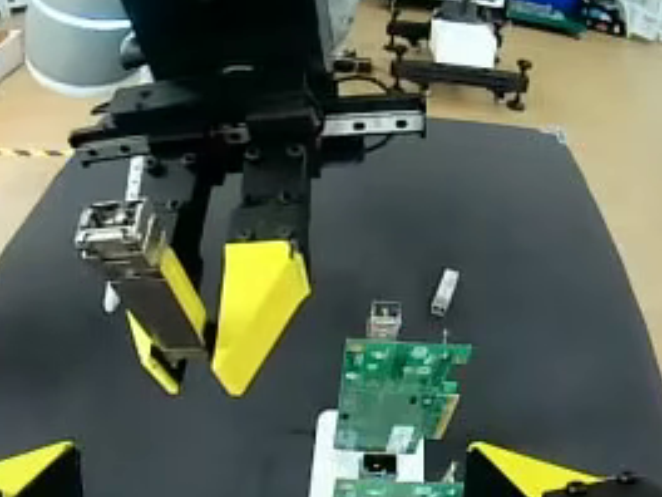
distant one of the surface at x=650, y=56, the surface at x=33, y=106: the surface at x=650, y=56
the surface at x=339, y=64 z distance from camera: 2.72 metres
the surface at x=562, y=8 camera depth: 3.49 metres
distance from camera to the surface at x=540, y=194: 0.62 metres
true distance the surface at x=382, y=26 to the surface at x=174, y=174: 3.36 metres
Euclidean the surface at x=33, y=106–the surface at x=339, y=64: 1.66 metres
